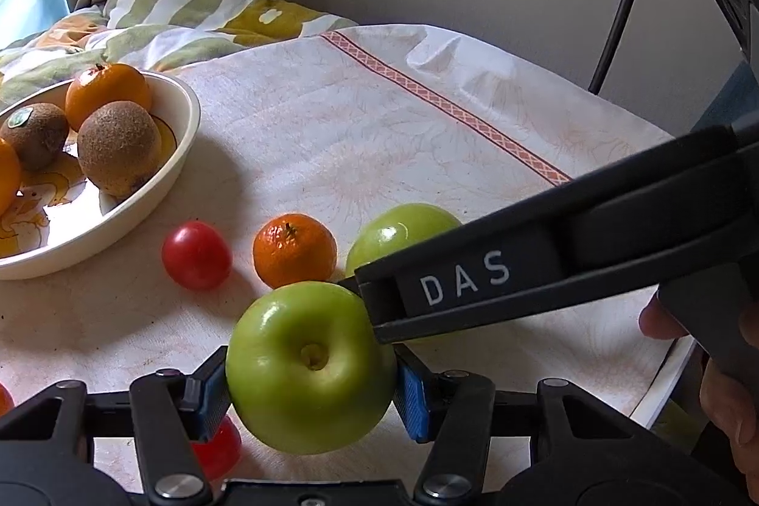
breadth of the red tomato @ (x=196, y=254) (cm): 3.0
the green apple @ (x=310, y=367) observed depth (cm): 12.0
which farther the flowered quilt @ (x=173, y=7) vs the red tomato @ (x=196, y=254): flowered quilt
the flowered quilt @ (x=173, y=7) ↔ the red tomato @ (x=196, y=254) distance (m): 0.982
